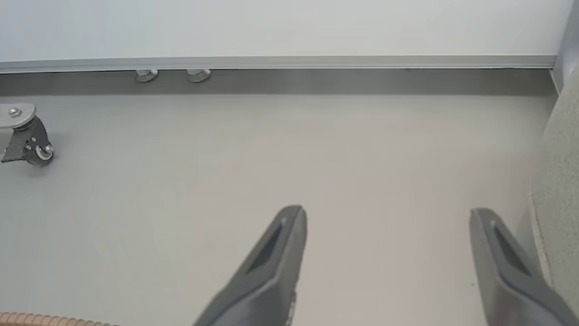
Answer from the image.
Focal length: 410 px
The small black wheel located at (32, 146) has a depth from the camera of 61.6 centimeters.
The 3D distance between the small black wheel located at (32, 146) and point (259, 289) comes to 63.0 centimeters.
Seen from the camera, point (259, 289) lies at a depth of 8.1 centimeters.
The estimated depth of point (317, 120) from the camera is 59.8 centimeters.
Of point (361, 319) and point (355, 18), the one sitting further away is point (355, 18).
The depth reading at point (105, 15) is 60.2 centimeters.
